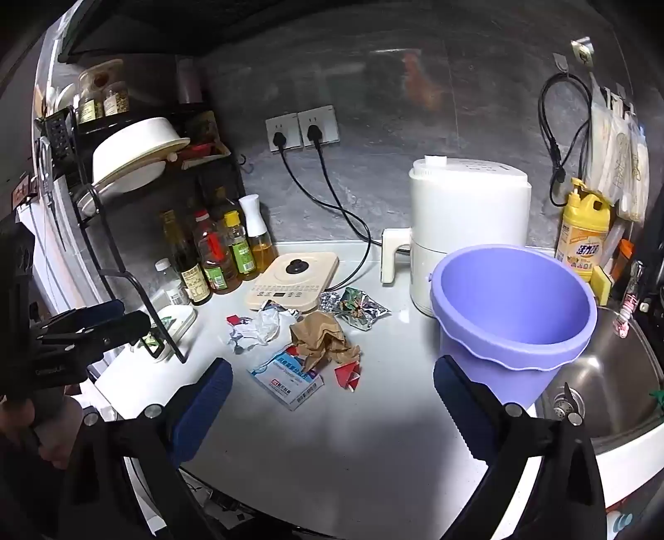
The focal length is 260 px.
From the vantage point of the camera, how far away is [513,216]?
28.7 cm

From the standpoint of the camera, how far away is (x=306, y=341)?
1.110 feet

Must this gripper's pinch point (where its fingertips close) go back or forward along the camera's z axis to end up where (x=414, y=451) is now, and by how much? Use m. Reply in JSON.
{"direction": "forward", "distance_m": 0.116}

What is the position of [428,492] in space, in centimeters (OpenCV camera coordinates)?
(10.6, 22.9, 19.7)

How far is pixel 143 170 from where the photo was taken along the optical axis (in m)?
0.324

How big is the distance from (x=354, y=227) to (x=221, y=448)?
54.6cm

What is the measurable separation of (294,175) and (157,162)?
1.098 ft

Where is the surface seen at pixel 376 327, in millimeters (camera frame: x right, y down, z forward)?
(77, 76, 443)

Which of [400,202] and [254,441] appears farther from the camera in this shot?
[400,202]

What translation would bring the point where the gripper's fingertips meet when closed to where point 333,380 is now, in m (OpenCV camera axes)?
(0.000, 0.106, 0.232)

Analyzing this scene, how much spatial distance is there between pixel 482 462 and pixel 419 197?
1.204 ft

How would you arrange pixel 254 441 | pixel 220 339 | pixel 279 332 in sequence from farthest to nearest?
pixel 220 339, pixel 279 332, pixel 254 441

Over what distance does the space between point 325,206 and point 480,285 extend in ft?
1.392

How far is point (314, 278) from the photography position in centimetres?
56.0

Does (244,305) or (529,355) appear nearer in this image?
(529,355)

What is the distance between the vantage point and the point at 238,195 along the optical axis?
638 millimetres

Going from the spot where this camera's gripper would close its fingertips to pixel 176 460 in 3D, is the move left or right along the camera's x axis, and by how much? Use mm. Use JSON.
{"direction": "left", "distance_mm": 50}

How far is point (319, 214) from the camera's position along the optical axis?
2.077ft

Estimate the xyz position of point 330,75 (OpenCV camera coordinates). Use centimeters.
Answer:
(-0.5, -45.8, 42.4)

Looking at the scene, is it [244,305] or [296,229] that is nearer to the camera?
[244,305]

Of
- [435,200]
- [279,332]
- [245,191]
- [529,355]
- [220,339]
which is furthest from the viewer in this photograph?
[245,191]

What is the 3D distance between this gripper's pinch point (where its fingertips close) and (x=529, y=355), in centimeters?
15.2

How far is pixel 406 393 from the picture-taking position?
31.9 centimetres

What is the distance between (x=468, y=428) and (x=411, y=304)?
1.386ft

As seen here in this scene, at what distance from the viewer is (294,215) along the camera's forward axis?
25.72 inches

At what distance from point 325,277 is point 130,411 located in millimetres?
500

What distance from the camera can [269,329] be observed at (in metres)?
0.409
